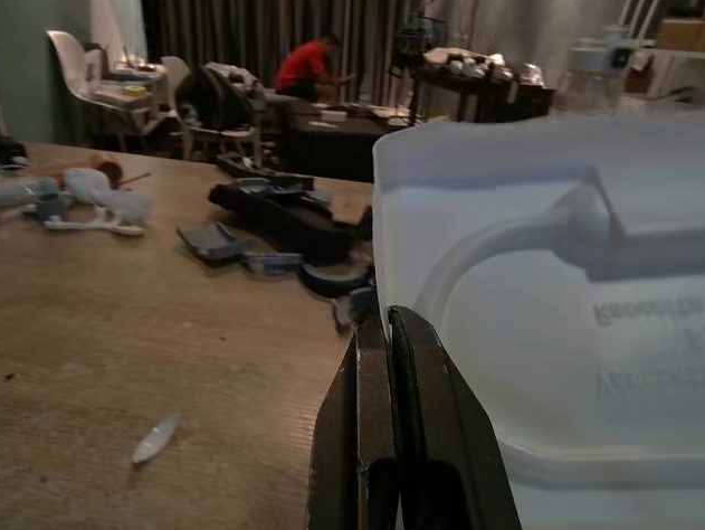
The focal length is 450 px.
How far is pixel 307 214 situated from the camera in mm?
495

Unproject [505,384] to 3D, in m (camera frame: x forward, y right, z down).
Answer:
(0.120, 0.040, 0.031)

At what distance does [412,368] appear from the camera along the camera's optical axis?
0.259ft

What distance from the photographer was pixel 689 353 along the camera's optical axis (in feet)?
0.41

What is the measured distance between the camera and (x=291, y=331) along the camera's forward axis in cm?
35.0

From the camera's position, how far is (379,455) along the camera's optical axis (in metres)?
0.07

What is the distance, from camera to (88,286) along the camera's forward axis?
38.8 centimetres

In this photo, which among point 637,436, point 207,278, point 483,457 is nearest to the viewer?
point 483,457

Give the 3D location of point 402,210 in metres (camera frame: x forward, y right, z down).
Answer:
(0.148, 0.016, -0.018)

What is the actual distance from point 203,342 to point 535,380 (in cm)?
26.3

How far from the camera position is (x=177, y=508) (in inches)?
8.44

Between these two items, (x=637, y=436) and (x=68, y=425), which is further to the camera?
(x=68, y=425)

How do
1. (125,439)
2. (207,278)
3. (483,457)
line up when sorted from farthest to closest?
(207,278) > (125,439) > (483,457)

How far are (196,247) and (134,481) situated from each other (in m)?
0.26

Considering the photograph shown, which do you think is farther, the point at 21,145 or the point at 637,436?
the point at 21,145

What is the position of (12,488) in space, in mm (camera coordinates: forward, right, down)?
(218, -162, 106)

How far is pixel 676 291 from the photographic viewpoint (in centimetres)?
13.1

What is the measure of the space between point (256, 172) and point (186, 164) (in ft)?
0.56

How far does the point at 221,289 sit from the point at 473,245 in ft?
1.00

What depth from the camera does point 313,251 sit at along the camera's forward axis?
0.43m

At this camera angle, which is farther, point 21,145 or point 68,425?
point 21,145

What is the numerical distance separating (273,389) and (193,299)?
0.13 meters
